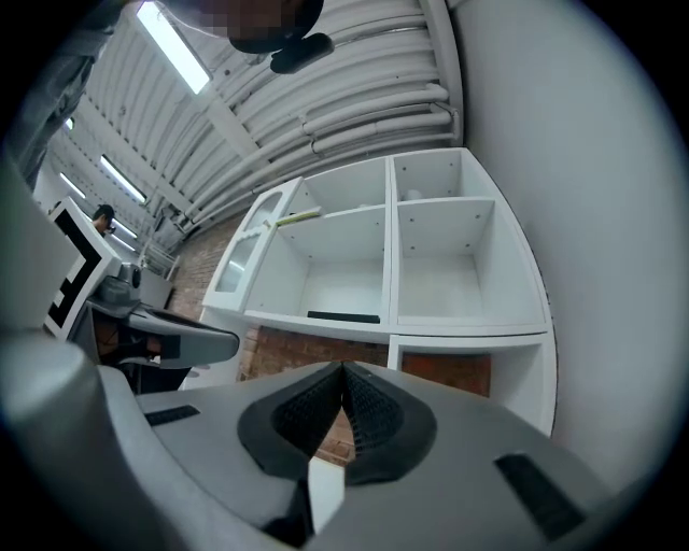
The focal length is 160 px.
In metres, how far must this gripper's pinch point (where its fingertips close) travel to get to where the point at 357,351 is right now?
0.505

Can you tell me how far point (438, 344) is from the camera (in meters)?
0.226

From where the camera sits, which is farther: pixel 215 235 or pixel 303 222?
pixel 215 235

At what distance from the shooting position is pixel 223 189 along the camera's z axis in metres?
1.586

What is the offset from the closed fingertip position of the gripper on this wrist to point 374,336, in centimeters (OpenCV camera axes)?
(6.6, 6.9, 21.9)

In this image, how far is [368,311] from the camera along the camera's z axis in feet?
1.815

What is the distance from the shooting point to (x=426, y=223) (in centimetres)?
43.0

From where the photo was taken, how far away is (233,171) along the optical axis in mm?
1287

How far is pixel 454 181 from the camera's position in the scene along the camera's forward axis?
0.551 m

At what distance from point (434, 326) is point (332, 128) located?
55.27 inches

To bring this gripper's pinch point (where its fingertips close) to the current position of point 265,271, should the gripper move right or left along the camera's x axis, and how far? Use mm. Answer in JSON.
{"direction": "left", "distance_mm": 259}

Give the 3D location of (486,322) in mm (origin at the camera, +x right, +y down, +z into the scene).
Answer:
(227, 73, 211)

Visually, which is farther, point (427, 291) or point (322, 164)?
point (322, 164)

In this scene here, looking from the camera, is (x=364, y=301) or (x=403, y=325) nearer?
(x=403, y=325)

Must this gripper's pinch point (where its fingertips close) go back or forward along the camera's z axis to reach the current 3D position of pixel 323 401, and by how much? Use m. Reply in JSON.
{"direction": "back", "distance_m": 0.025}

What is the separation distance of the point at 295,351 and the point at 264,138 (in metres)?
1.978

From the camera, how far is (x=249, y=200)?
166.7 cm

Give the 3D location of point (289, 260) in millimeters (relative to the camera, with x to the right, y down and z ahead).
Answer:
(-221, -64, 613)

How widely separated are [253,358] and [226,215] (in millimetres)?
2176

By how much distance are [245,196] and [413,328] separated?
2.043m

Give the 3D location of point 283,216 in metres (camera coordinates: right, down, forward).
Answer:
(-0.240, -0.234, 0.584)

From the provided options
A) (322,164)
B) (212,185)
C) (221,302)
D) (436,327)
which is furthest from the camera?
(212,185)

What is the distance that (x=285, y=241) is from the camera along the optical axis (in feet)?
1.954

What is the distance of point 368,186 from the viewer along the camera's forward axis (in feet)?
2.222

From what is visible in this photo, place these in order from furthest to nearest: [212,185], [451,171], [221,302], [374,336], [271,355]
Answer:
1. [212,185]
2. [271,355]
3. [451,171]
4. [221,302]
5. [374,336]

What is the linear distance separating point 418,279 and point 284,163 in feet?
4.682

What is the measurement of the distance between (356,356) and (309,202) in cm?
71.4
